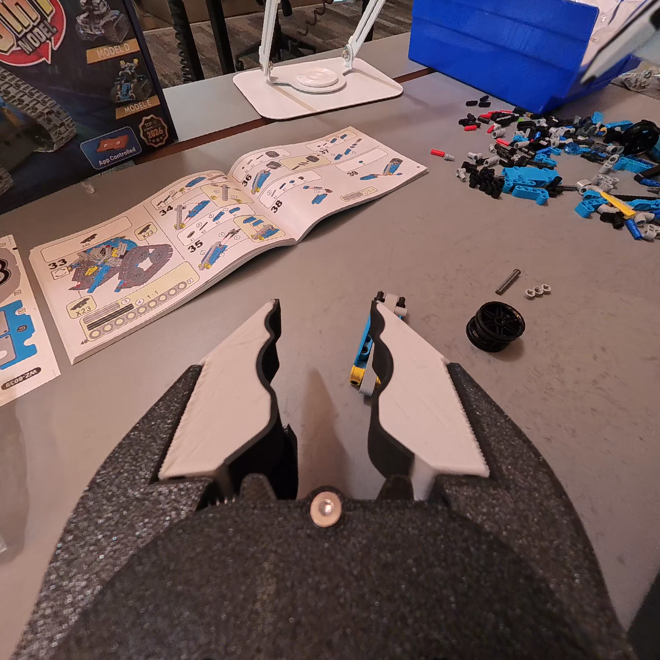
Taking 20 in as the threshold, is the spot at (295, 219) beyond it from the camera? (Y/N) N
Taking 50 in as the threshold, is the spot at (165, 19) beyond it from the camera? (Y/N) Y
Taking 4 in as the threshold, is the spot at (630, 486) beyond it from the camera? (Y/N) Y
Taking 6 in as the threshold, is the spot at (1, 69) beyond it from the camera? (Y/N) Y
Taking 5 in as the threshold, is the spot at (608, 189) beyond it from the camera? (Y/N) Y
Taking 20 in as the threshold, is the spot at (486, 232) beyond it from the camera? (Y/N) N
